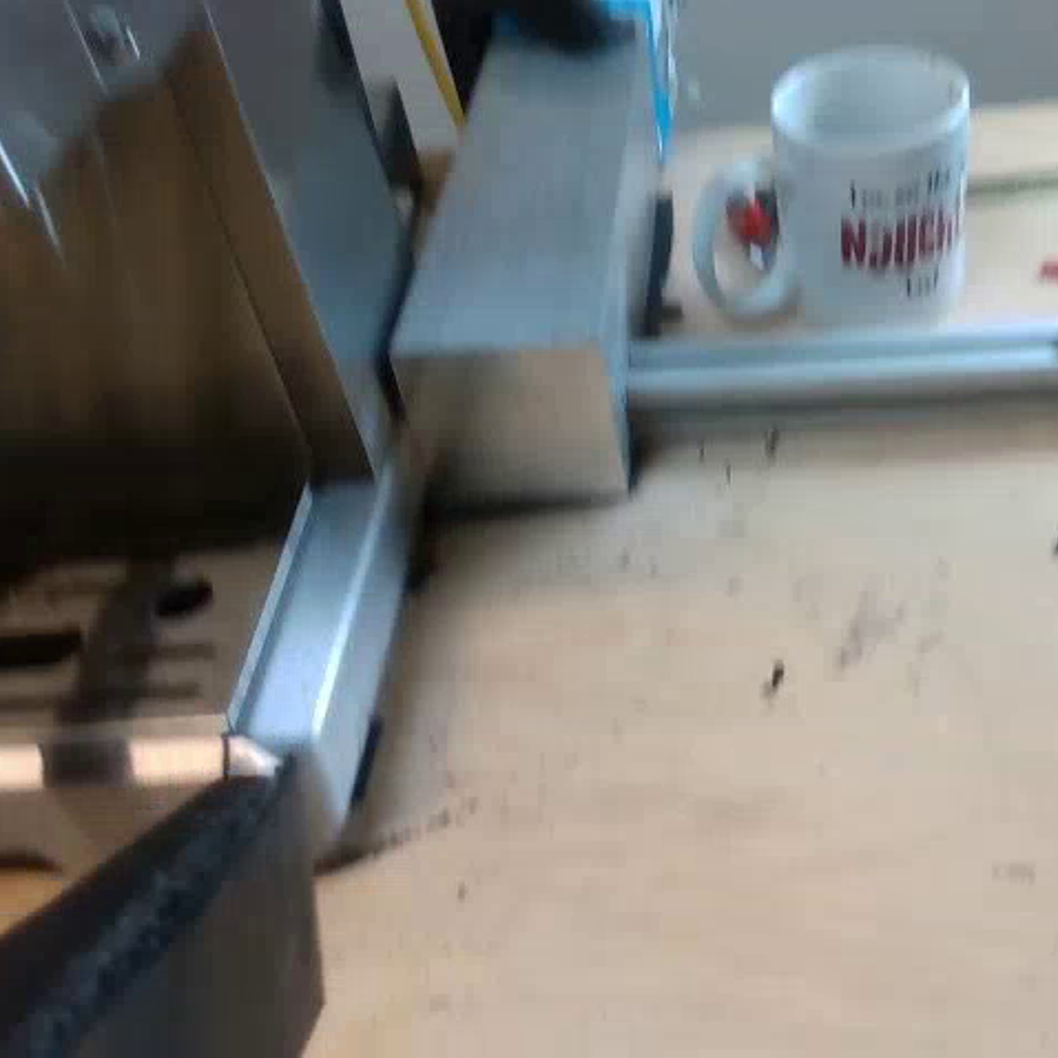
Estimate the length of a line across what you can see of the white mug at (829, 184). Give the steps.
Real size ≈ 10.4 cm
Edge pixels: (710, 180), (962, 189)
Size in pixels = √((962 − 710)² + (189 − 180)²) = 252 px
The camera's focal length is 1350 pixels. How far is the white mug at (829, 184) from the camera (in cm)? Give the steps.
Distance from the camera = focal length × real size / size in pixels = 1350 × 10.4 / 252 = 55.7 cm
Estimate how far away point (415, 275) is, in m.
0.508
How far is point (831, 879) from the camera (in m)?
0.398
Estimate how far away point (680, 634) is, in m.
0.475
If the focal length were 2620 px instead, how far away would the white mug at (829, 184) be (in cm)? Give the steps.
Distance from the camera = focal length × real size / size in pixels = 2620 × 10.4 / 252 = 108.1 cm
